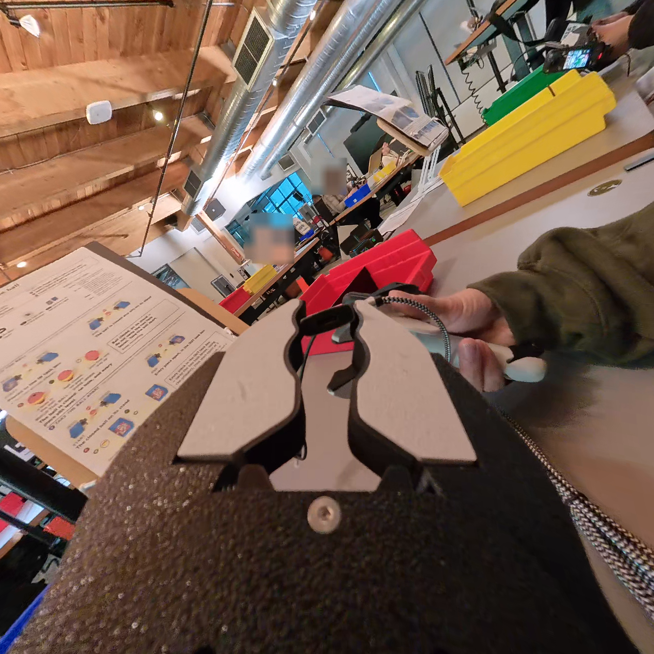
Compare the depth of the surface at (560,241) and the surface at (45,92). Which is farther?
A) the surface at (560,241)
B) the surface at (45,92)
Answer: B
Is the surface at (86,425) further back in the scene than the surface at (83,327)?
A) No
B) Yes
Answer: A
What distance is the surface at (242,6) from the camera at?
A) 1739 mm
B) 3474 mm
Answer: B
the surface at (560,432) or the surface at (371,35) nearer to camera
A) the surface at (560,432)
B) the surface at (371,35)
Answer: A
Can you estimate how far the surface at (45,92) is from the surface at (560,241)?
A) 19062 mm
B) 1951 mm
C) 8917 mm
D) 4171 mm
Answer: D
